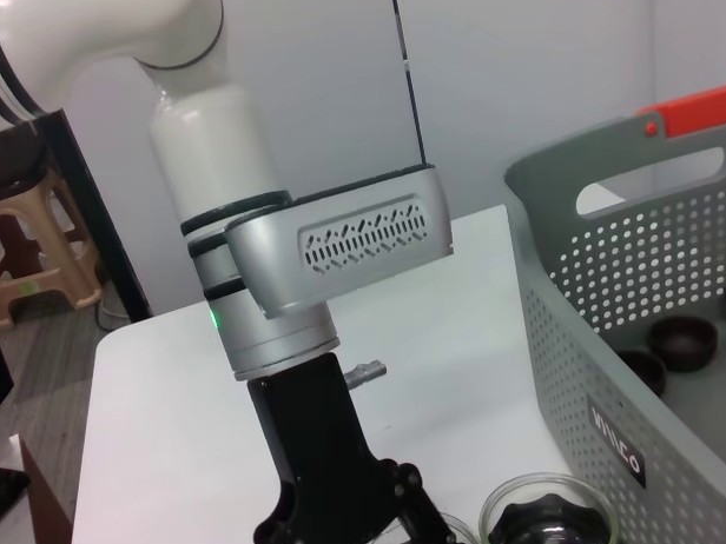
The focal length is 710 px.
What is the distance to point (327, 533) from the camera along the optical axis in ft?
1.16

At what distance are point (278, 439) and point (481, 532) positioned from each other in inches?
5.46

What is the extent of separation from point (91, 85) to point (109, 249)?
543 millimetres

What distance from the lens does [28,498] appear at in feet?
3.01

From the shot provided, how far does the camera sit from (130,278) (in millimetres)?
1292

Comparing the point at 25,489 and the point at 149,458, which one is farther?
the point at 25,489

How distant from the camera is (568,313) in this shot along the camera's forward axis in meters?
0.37

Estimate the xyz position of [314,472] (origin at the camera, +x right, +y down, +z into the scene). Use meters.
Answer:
(-0.024, 0.099, 0.352)

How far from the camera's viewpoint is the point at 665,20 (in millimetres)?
764

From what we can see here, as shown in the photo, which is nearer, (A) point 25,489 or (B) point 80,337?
(A) point 25,489

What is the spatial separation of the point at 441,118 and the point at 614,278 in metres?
0.41

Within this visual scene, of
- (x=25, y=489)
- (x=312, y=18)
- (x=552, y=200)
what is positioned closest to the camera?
(x=552, y=200)

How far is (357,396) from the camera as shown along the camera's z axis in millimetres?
597

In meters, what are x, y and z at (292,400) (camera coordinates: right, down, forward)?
(-0.034, 0.063, 0.348)

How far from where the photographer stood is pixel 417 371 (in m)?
0.61

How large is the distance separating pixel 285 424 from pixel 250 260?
3.39 inches

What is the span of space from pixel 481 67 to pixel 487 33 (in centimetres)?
3.9

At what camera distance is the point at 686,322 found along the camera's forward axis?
0.55 m

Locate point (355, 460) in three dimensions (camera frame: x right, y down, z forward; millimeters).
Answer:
(-4, 95, 359)

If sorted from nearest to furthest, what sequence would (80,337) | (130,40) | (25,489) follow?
1. (130,40)
2. (25,489)
3. (80,337)

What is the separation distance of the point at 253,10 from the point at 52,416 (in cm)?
155.5

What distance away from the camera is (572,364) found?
0.39 meters

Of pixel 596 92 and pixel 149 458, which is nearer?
pixel 149 458
